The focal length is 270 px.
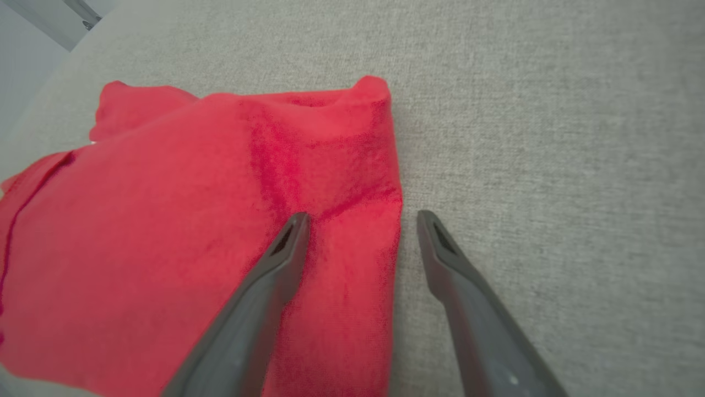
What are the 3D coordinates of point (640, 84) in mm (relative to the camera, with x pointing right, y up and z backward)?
(112, 44, -99)

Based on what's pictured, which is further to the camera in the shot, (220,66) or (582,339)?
(220,66)

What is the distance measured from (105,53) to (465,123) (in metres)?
0.383

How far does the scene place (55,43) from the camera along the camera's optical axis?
0.637 m

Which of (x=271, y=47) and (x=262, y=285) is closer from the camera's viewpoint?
(x=262, y=285)

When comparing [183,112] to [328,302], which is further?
[183,112]

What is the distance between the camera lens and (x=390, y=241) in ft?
0.329

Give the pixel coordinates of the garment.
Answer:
[193,220]

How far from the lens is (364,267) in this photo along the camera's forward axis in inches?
3.83

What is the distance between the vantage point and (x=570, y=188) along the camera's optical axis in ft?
0.308

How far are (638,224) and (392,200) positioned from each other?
8.1 cm

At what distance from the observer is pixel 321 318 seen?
9.5cm

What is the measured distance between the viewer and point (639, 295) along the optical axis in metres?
0.078

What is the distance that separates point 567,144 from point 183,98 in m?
0.183

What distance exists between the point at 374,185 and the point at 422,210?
20 millimetres

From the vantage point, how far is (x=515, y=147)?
0.105 metres

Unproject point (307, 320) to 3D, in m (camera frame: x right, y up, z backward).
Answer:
(-0.016, -0.044, -0.096)

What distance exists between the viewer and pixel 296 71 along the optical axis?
160 millimetres
